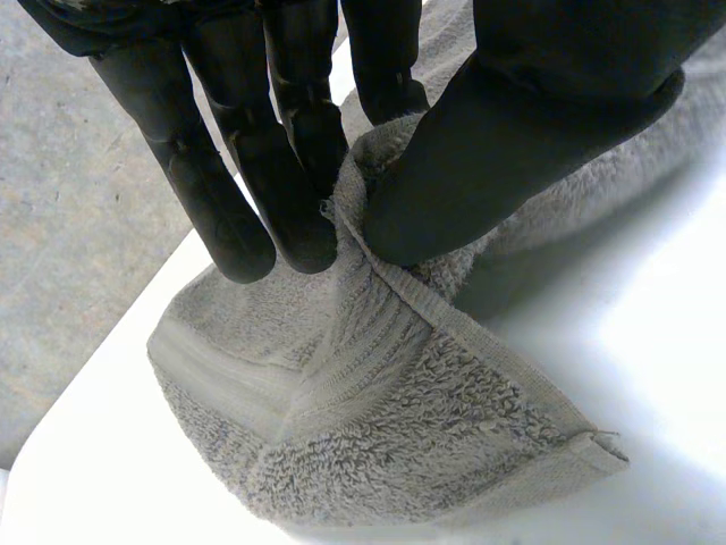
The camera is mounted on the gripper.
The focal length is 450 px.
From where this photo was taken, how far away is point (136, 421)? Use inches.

That's 16.5 inches.

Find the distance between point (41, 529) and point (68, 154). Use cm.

Roughly 41.2 centimetres.

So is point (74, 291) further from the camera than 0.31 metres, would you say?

Yes

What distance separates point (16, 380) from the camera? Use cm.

Close to 55.8 centimetres.

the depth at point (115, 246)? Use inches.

Around 23.3 inches.

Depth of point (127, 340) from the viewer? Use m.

That's 0.552 metres.

